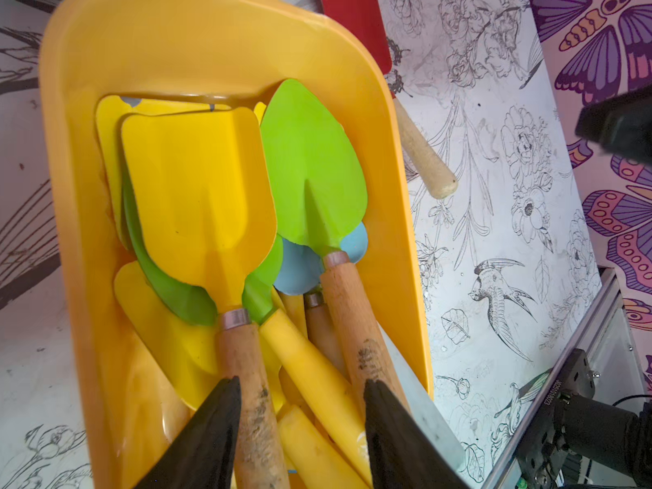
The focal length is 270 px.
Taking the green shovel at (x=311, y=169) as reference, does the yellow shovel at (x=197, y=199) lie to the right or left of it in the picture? left
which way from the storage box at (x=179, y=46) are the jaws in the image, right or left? right
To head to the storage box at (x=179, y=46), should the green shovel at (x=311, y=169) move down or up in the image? up
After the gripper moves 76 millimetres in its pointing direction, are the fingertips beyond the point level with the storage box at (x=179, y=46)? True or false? false
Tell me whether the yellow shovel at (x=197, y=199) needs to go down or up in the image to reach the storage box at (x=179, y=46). up
